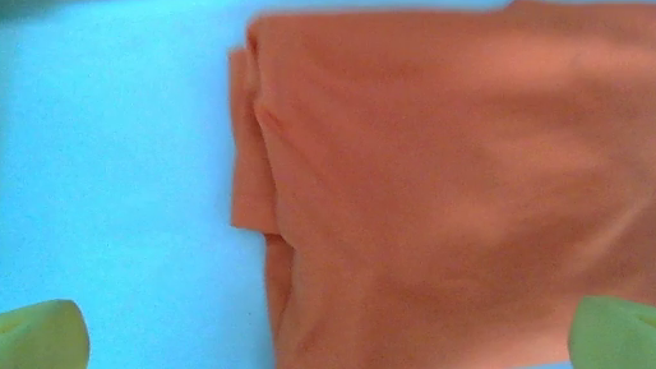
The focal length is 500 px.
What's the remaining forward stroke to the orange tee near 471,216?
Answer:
Roughly 5.9 in
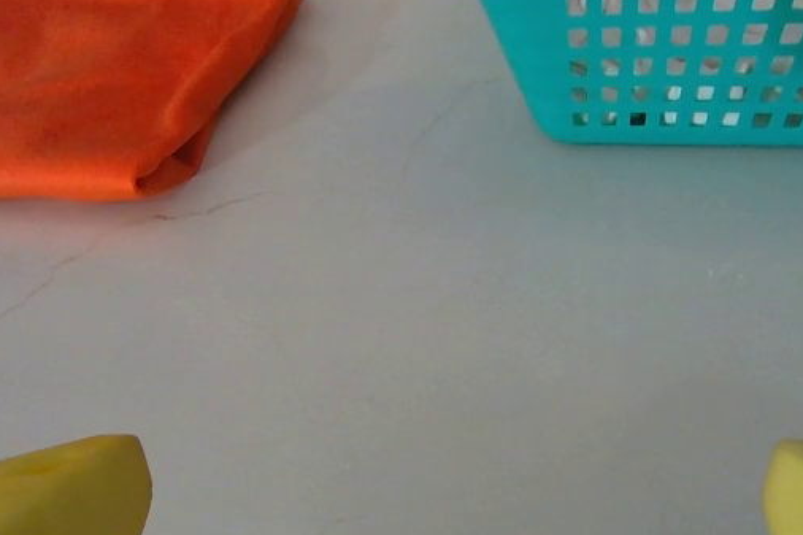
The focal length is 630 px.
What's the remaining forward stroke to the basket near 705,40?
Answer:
Roughly 5.2 in
